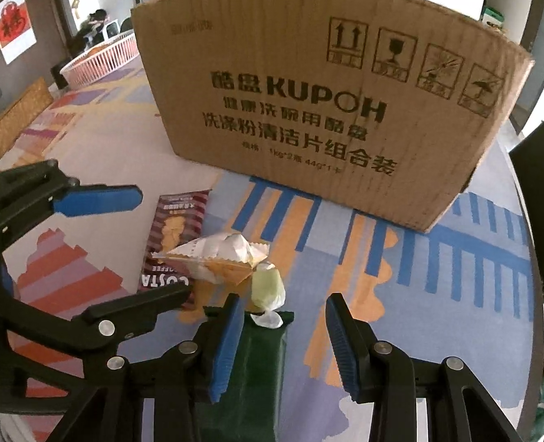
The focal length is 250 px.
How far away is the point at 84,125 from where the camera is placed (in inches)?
12.20

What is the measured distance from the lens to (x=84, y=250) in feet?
0.588

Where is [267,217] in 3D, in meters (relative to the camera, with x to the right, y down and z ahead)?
(-0.003, -0.002, 0.186)

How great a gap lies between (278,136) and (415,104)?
0.086 meters

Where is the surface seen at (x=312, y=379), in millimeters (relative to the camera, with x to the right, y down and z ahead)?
(22, 91, 122)

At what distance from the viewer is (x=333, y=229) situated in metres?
0.177

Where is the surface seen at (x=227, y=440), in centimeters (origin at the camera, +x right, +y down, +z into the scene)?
(-2.6, 11.9, 9.7)

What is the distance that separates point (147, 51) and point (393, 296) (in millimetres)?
235

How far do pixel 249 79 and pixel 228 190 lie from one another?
96mm

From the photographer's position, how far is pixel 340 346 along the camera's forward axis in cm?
8.6

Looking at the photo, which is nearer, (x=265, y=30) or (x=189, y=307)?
(x=265, y=30)

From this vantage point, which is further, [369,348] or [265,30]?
[265,30]

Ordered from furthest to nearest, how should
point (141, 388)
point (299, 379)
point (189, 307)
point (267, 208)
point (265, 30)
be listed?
point (267, 208) → point (189, 307) → point (299, 379) → point (265, 30) → point (141, 388)

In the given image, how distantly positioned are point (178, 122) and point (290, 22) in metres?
0.125

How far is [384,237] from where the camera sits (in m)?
0.170

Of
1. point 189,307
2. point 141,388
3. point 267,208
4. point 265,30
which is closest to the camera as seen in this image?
point 141,388

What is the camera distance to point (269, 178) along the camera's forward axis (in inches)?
7.65

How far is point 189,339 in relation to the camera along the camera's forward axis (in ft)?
0.456

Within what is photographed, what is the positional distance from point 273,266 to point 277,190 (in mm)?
68

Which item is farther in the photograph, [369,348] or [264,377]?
[264,377]

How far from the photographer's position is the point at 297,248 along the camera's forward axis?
17.0 cm

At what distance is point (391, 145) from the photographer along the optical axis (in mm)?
121

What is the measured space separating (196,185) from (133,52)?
0.583 metres
